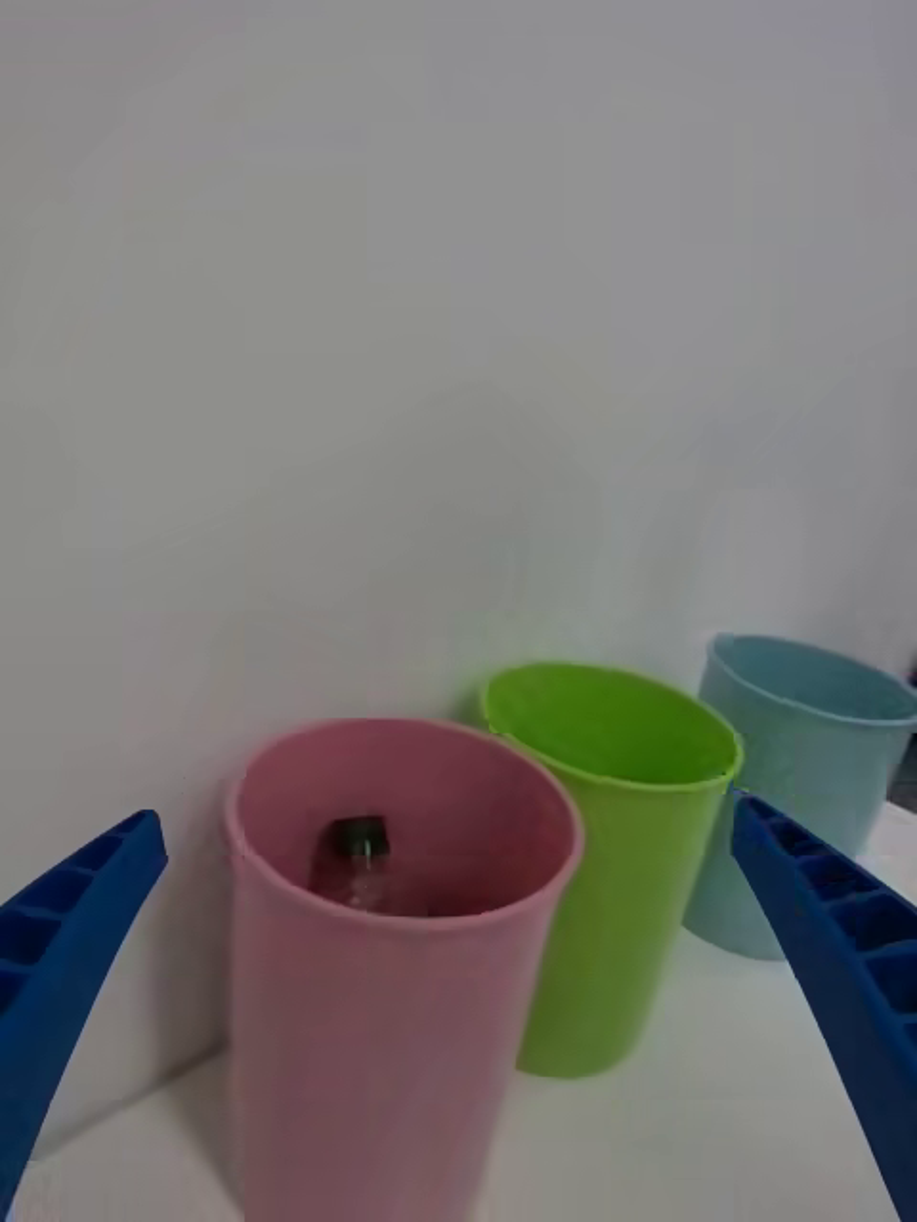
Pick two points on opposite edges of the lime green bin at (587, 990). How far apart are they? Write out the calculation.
Physical span ≈ 23.8 cm
Opposite edges: (606, 670), (642, 1025)
Apparent span = √((642 - 606)² + (1025 - 670)²) = 357 px
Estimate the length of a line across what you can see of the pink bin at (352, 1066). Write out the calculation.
Physical span ≈ 13.4 cm
Opposite edges: (234, 970), (535, 970)
Apparent span = 535 - 234 = 301 px
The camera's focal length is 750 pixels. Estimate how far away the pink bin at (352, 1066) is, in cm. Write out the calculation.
Distance from the camera = focal length × physical span / apparent span = 750 × 13.4 / 301 = 33.4 cm
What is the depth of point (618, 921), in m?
0.43
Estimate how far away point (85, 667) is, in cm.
33.0
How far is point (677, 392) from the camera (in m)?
0.56
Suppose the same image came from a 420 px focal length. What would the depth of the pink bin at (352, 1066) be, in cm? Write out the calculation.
Distance from the camera = focal length × physical span / apparent span = 420 × 13.4 / 301 = 18.7 cm
